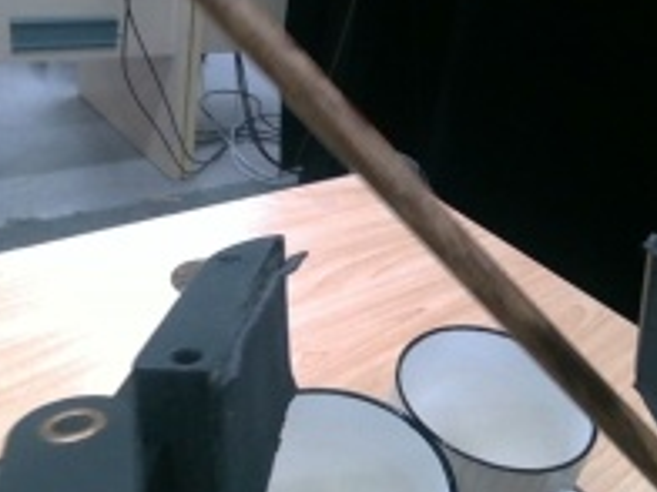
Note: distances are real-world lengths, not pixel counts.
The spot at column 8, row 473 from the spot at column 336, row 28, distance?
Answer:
58.5 inches.
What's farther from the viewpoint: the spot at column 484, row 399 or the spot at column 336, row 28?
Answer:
The spot at column 336, row 28.
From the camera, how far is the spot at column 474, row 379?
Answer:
13.3 inches.
